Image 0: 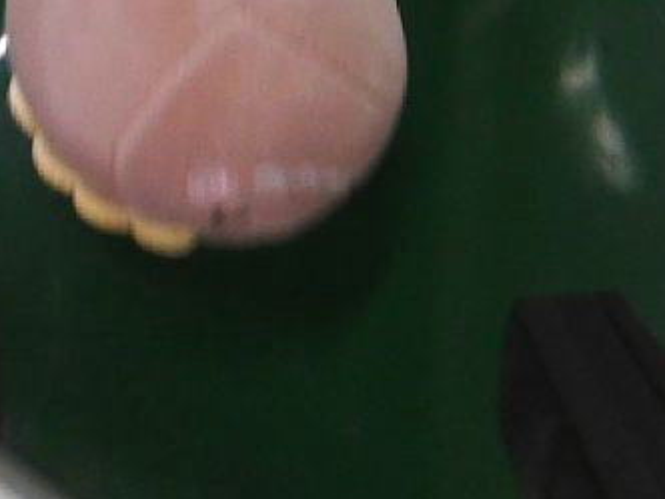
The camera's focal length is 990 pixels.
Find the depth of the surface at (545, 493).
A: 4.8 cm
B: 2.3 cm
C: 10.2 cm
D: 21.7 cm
C
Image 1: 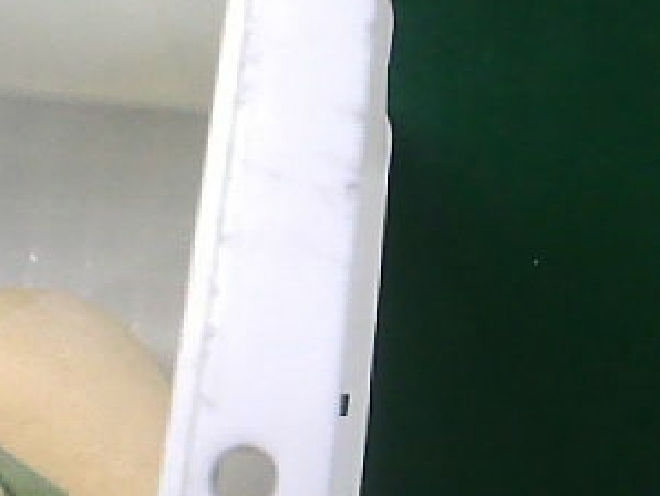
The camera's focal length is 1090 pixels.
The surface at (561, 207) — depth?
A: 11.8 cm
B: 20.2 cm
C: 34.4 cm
C
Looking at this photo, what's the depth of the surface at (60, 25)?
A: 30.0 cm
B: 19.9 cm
A
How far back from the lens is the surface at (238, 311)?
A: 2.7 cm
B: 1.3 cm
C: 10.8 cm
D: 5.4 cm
C
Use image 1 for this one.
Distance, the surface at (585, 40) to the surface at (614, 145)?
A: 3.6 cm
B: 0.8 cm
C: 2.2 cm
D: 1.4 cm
A
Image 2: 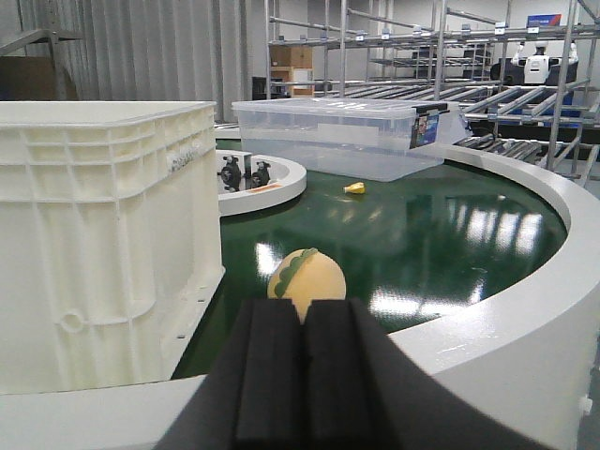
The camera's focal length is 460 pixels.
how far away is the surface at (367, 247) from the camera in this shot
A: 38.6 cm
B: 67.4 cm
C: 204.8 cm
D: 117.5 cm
B
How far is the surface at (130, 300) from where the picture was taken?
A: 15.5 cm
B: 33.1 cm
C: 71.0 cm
B
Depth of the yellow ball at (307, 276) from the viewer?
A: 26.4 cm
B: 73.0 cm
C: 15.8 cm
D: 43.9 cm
D
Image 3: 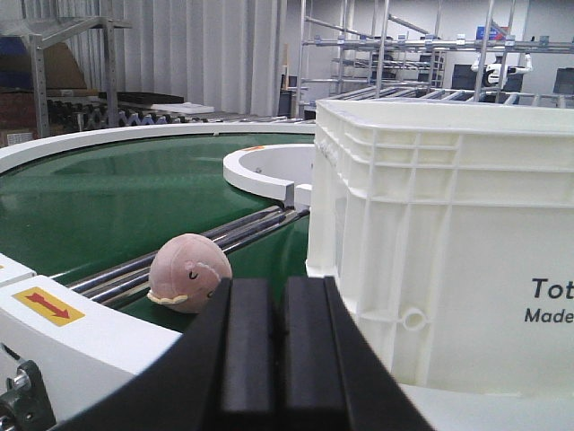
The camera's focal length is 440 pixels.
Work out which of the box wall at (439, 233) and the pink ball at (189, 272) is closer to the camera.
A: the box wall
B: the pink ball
A
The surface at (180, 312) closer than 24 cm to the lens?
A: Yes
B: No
B
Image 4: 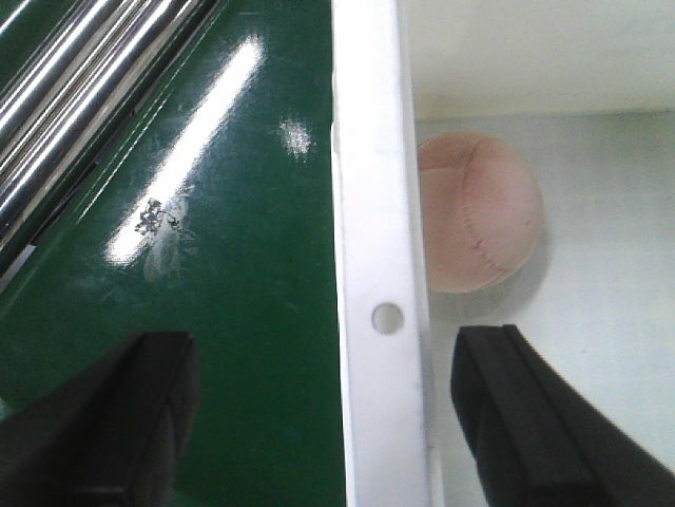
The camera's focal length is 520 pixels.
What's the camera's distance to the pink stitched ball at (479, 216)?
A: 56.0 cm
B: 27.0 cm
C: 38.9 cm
B
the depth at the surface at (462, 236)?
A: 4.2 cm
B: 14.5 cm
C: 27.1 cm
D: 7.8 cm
C
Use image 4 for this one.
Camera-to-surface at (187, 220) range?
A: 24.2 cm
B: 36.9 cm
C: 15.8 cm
B
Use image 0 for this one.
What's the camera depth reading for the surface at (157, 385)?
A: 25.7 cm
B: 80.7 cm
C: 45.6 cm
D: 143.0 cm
A
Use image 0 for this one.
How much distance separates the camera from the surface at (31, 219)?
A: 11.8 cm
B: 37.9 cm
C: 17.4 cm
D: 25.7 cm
D
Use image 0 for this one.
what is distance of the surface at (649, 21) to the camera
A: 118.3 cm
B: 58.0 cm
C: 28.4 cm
C
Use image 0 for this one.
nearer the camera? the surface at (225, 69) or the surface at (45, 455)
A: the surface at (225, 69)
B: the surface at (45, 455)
A
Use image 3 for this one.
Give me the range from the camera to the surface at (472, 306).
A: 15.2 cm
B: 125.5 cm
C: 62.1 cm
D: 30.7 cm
D
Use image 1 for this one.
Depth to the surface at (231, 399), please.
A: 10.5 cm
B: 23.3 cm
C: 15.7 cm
A
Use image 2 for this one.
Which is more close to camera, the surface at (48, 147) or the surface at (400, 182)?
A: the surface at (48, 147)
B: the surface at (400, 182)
A
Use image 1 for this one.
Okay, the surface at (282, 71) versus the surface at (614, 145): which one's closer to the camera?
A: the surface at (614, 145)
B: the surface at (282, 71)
B
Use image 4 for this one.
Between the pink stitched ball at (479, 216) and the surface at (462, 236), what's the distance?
1.3 cm.
